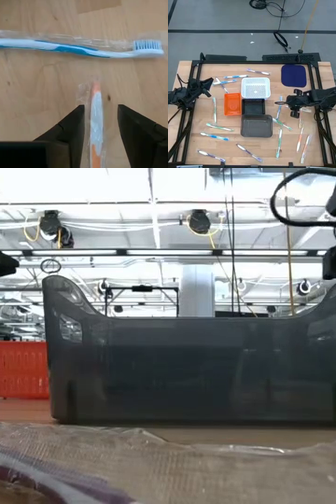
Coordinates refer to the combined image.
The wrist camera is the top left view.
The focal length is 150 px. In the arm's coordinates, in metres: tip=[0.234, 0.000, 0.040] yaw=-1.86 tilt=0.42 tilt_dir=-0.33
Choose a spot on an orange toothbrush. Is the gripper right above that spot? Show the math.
Orange toothbrush: pixel (96, 112)
Where the gripper would land: (95, 105)
Offset right in the picture ≈ 0.001 m
Offset up in the picture ≈ -0.007 m
Picture right, in the arm's axes = (cos(yaw), sin(yaw)) = (cos(-1.86), sin(-1.86)) = (-0.285, -0.958)
Picture up, in the arm's axes = (-sin(yaw), cos(yaw)) = (0.958, -0.285)
Move = offset right · picture right + offset up · picture up = 0.001 · (-0.285, -0.958) + (-0.007) · (0.958, -0.285) = (-0.007, 0.001) m
New position = tip + move = (0.234, 0.000) + (-0.007, 0.001) = (0.227, 0.001) m
Length of the move = √((-0.007)² + 0.001²) = 0.007 m
Lined up (within 0.02 m)? 0.007 < 0.02, so yes
